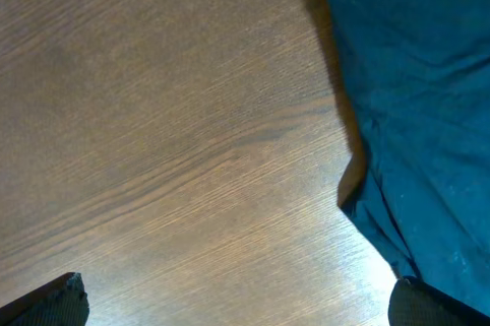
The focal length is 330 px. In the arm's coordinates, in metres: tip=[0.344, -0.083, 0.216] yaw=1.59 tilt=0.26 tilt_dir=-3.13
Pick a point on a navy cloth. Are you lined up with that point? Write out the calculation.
Navy cloth: pixel (451, 54)
Spot straight below the gripper: (238, 168)
Error right in the picture ≈ 0.172 m
Error up in the picture ≈ 0.101 m
Picture right, in the arm's axes = (cos(yaw), sin(yaw)) = (cos(1.59), sin(1.59)) = (-0.019, 1.000)
Picture up, in the arm's axes = (-sin(yaw), cos(yaw)) = (-1.000, -0.019)
Move = error right × picture right + error up × picture up = 0.172 × (-0.019, 1.000) + 0.101 × (-1.000, -0.019) = (-0.104, 0.170) m
Target = tip + move = (0.344, -0.083) + (-0.104, 0.170) = (0.240, 0.087) m
Distance to move = √((-0.104)² + 0.170²) = 0.199 m
Lined up (within 0.02 m)? 0.199 ≥ 0.02, so no
